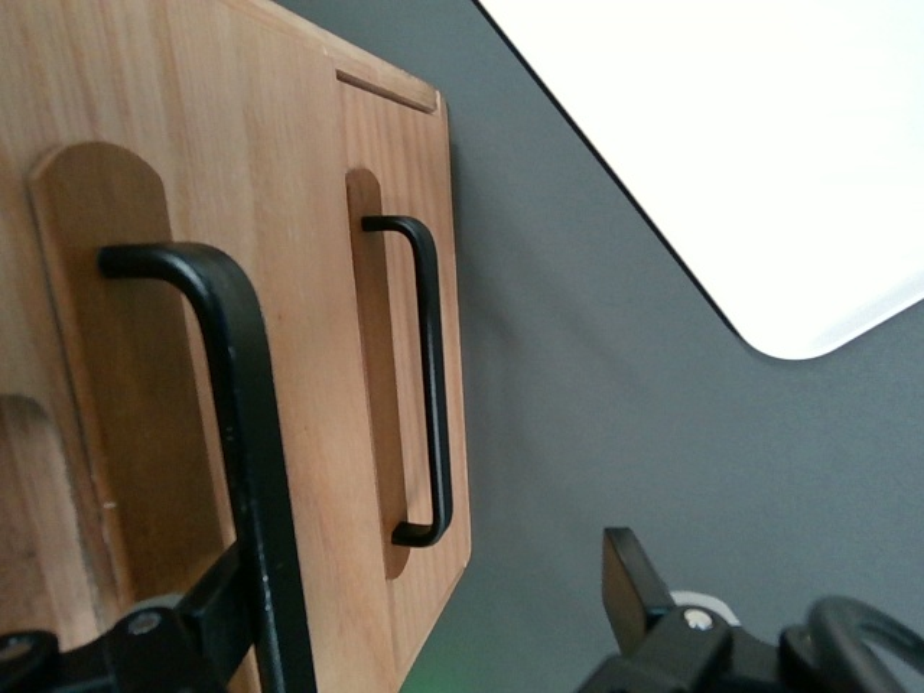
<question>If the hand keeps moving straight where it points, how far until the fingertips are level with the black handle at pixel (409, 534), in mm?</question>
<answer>About 129 mm.</answer>
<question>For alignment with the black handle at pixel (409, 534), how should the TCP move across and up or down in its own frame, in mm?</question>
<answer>Move the gripper 22 mm to the left and 62 mm down.</answer>
